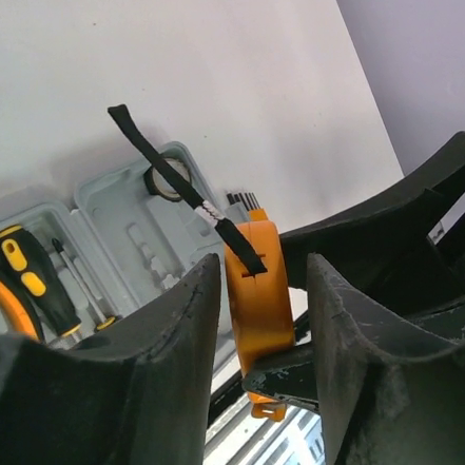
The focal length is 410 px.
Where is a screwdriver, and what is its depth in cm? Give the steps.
Pixel: (23, 250)
Opposite edges: (7, 228), (75, 331)
Size in the image = √((75 - 7)² + (331 - 228)²) = 123 px
Real size ≈ 8.5 cm
Distance from the camera = focal length · real size / size in the image = 410 · 8.5 / 123 = 28.3 cm
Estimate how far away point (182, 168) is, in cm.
39.0
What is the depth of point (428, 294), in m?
0.183
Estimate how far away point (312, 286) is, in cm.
12.7
